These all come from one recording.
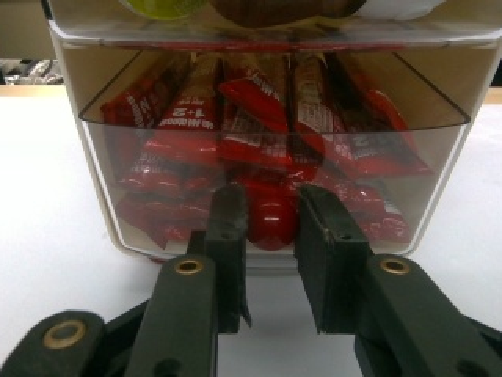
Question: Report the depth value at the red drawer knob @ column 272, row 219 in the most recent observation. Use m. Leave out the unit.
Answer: 0.084

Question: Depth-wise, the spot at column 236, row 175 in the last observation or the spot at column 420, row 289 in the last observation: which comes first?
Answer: spot at column 420, row 289 in the last observation

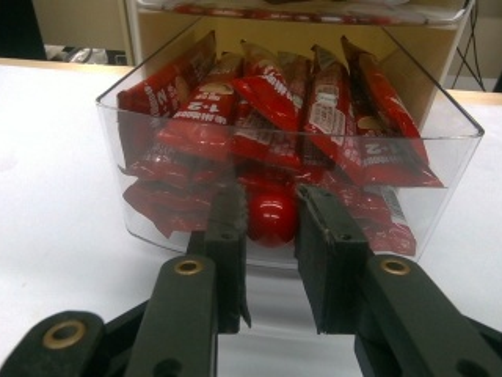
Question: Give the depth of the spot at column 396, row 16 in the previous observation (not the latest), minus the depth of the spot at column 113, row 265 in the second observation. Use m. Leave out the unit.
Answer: -0.066

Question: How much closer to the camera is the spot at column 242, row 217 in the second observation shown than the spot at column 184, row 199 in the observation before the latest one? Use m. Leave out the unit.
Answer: 0.039

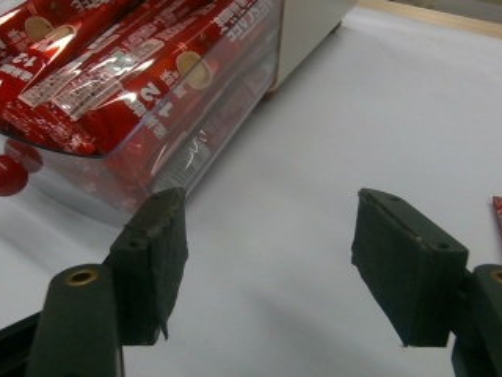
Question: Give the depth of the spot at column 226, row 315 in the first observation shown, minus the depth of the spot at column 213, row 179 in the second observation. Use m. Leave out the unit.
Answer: -0.033

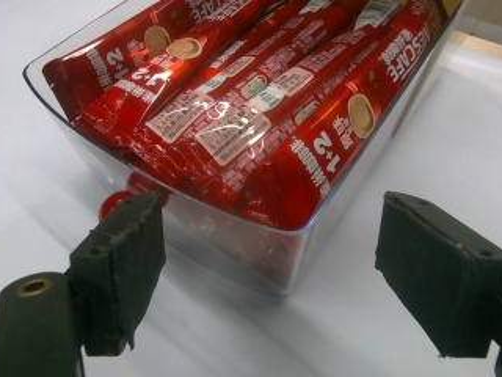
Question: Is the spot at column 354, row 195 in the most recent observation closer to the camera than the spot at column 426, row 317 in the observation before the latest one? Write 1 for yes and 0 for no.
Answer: 0

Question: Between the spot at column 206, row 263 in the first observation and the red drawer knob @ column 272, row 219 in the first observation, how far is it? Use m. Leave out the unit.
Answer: 0.022

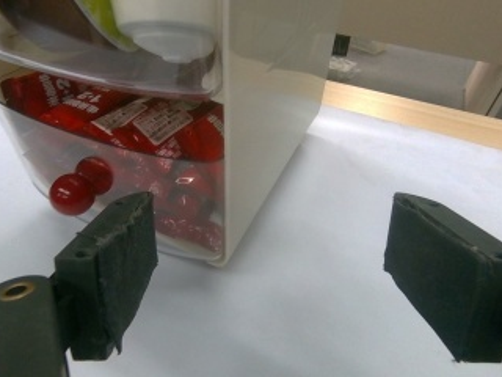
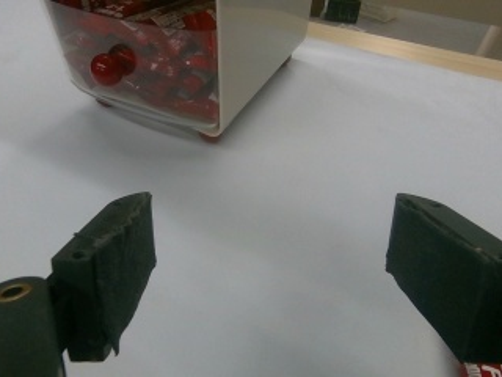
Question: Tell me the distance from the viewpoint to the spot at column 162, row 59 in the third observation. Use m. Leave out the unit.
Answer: 0.136

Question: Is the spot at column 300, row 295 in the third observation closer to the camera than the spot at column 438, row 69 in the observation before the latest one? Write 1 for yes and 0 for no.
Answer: 1

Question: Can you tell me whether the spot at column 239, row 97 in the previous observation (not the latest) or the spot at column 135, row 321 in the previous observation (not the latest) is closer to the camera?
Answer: spot at column 239, row 97 in the previous observation (not the latest)

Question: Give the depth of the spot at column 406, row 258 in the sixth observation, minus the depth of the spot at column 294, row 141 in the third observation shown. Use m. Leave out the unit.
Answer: -0.114

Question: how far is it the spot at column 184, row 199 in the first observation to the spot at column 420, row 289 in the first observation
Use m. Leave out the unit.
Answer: 0.081

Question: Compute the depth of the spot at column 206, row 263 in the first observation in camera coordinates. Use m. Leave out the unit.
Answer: 0.070

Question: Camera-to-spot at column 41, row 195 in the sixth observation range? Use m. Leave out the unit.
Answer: 0.196

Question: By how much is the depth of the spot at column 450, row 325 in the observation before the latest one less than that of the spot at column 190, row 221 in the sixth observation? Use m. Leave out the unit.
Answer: 0.111

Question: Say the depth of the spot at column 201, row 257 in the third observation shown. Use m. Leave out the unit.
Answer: 0.152

